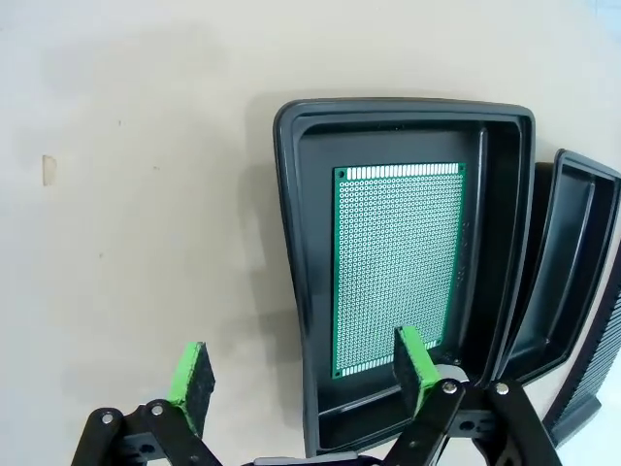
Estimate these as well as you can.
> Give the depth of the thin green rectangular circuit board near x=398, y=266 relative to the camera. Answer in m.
Around 0.181 metres.
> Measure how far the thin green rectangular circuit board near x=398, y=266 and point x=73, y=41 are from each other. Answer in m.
I get 0.184 metres.
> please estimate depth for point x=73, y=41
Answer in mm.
98 millimetres from the camera.
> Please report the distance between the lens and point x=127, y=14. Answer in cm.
Estimated at 10.2 centimetres.
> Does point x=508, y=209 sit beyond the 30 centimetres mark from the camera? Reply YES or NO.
NO
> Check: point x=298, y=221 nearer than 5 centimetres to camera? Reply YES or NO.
NO
